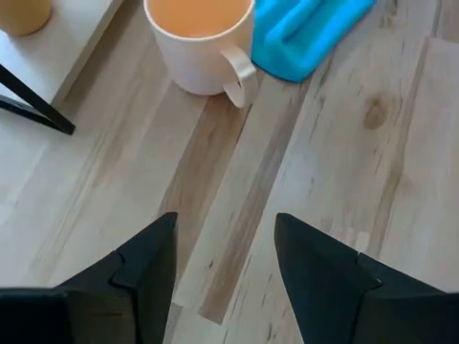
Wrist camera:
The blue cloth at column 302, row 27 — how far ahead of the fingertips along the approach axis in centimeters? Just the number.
24.6

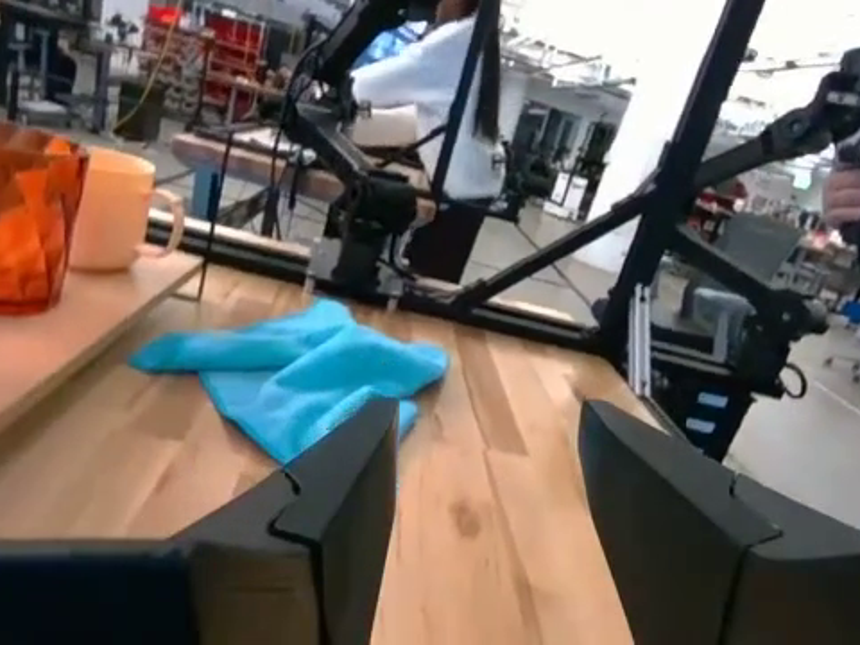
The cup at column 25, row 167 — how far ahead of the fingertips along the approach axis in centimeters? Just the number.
27.0

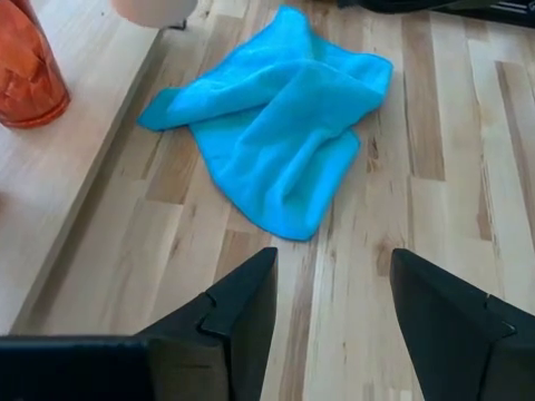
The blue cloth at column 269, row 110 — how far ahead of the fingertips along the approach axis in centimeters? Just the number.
29.0

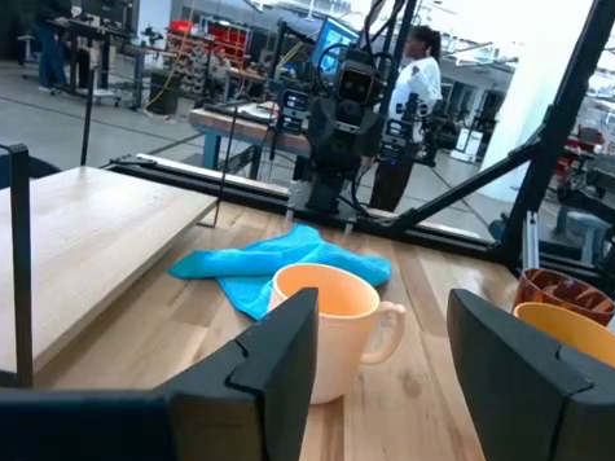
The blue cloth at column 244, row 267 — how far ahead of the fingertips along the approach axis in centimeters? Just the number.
36.3

